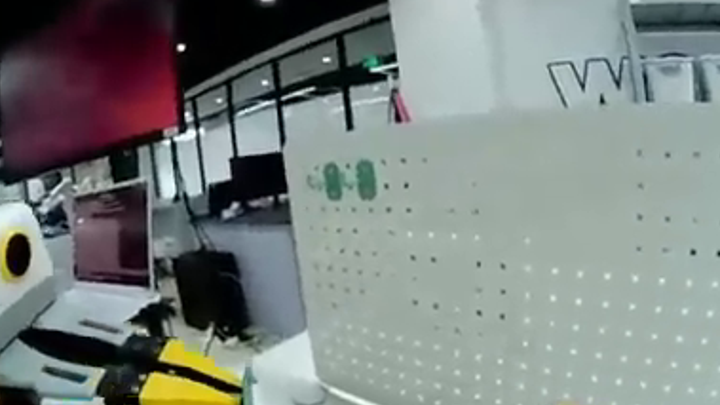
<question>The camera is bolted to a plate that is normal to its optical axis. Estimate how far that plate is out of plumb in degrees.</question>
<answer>6</answer>
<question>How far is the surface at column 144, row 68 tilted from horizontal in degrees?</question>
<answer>88</answer>
